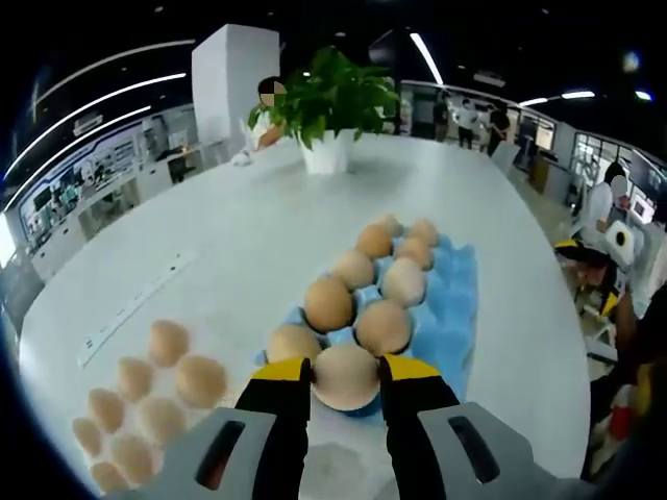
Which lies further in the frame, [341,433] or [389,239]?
[389,239]

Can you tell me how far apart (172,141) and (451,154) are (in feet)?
11.259

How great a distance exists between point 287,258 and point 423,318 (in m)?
0.192

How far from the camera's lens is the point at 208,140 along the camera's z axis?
2.582 m

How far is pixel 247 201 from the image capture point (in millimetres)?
456

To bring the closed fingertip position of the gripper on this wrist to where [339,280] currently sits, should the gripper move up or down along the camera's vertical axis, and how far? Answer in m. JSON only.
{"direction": "up", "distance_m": 0.029}

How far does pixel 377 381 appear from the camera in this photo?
10.0cm

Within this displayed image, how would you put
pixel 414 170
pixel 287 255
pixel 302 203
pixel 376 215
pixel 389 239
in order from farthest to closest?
pixel 414 170 → pixel 302 203 → pixel 376 215 → pixel 287 255 → pixel 389 239

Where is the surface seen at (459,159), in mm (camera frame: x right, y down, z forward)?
(562, -451, 872)

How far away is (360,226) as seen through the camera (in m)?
0.355

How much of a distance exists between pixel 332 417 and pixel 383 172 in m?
0.620

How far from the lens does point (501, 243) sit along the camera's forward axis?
0.317 meters

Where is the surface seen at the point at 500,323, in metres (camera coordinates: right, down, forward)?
(0.179, 0.077, 0.191)

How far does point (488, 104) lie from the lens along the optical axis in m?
3.884

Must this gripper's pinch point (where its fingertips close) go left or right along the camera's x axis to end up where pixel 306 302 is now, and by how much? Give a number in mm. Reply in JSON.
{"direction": "left", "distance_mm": 24}

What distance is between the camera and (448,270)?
0.735 feet

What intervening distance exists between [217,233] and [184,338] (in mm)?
248

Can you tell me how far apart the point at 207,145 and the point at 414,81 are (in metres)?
5.622

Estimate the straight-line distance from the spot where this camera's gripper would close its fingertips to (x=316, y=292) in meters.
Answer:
0.054

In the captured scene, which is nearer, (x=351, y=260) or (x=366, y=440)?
(x=366, y=440)

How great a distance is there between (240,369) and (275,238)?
229 mm

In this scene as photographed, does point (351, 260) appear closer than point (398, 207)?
Yes

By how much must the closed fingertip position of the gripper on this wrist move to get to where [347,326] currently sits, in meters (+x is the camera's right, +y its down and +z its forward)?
(0.008, 0.007, 0.047)

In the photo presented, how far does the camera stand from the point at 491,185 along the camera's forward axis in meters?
0.587

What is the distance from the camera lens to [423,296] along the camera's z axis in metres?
0.182

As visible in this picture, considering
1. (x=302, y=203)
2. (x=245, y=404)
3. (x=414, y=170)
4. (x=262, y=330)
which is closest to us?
(x=245, y=404)

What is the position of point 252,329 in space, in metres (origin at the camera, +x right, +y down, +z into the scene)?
(-0.087, 0.074, 0.199)
